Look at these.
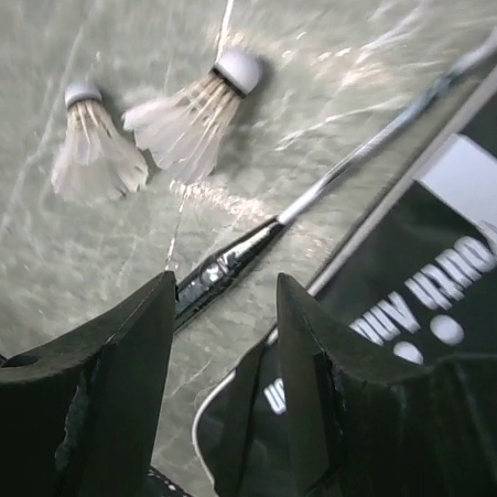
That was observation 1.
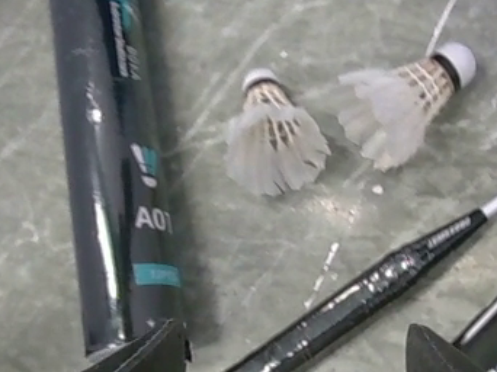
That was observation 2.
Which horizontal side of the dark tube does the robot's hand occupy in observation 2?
right
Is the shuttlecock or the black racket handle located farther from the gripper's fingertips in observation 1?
the shuttlecock
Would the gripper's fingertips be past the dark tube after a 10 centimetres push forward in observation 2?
nope
